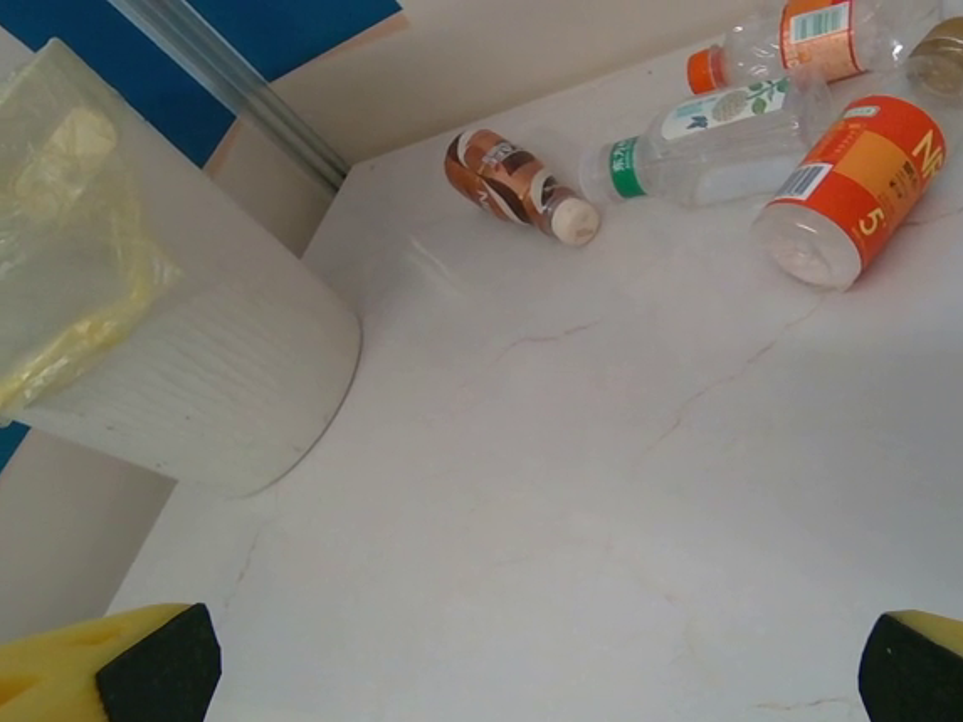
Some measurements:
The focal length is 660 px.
**Question:** vertical distance from gripper axis to the orange-capped bottle at column 802, row 37 (tool frame)? Spell it out.
**Answer:** up by ninety-two millimetres

**Question:** The big orange-labelled bottle at column 852, row 187 and the green-capped bottle at column 718, row 138, which one is more close to the robot fingers?
**Answer:** the big orange-labelled bottle

**Question:** Sideways adjustment for the orange-capped bottle at column 802, row 37? Spell it out.
**Answer:** right by one hundred sixty millimetres

**Question:** How far in the gripper's pointing direction does the orange-capped bottle at column 802, row 37 lie beyond the fingertips? Spell it out.
**Answer:** three hundred eighty-six millimetres

